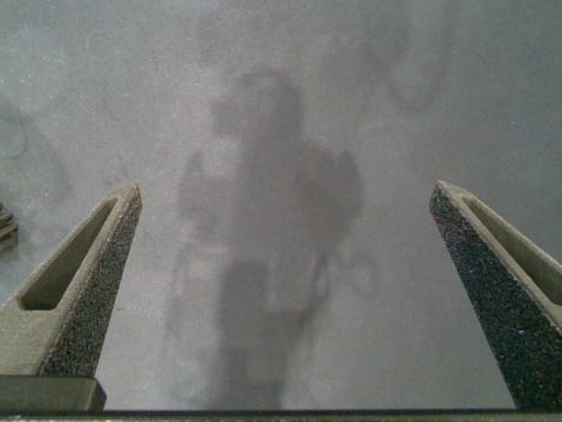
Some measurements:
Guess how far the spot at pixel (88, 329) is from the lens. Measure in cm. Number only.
8.2
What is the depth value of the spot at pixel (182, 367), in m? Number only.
0.312
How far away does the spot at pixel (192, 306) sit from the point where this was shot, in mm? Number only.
296
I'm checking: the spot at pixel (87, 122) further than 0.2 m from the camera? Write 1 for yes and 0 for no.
1
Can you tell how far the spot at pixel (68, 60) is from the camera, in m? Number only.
0.238
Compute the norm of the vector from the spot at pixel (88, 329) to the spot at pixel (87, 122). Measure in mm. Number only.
210
